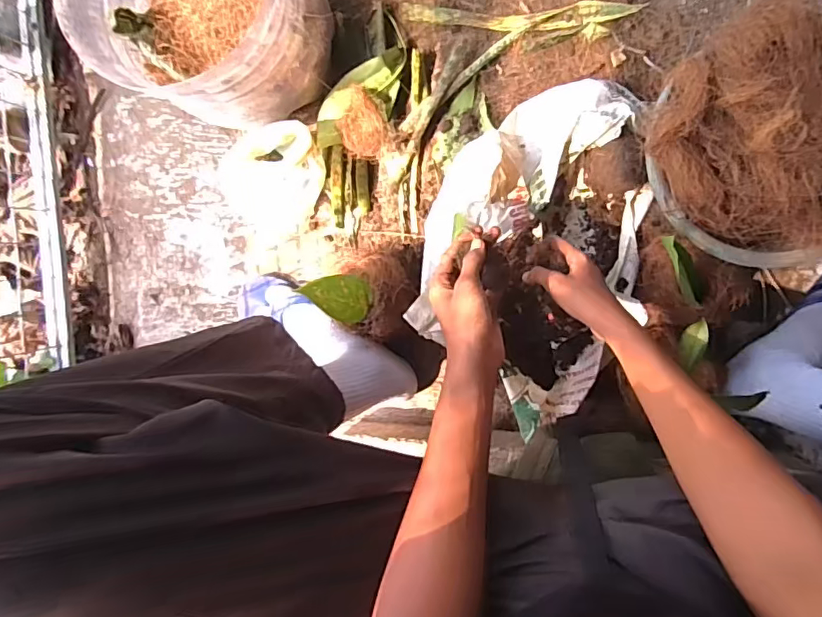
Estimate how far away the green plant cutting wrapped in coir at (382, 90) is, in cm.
72.6
